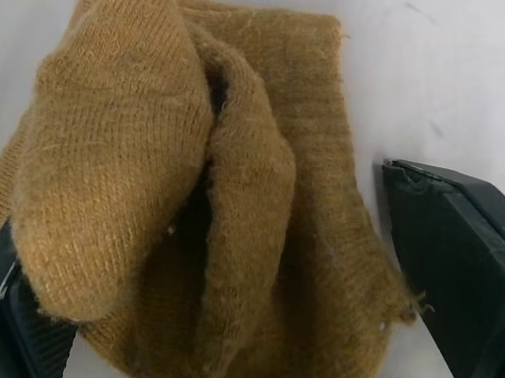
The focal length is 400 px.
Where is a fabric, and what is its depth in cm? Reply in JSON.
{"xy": [170, 179], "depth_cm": 6.7}
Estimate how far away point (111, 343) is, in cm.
7.4
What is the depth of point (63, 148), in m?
0.062
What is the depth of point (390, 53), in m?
0.113
